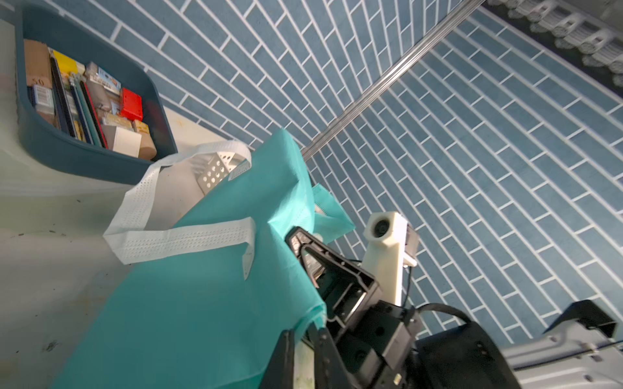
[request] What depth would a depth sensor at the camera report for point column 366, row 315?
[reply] About 0.161 m
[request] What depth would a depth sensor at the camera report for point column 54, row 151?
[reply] About 0.244 m
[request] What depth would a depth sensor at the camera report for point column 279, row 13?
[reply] About 0.501 m
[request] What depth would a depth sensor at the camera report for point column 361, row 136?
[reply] About 0.860 m
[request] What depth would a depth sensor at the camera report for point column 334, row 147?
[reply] About 0.903 m
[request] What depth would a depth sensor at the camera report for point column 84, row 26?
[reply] About 0.380 m
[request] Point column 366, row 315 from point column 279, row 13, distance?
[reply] About 0.609 m
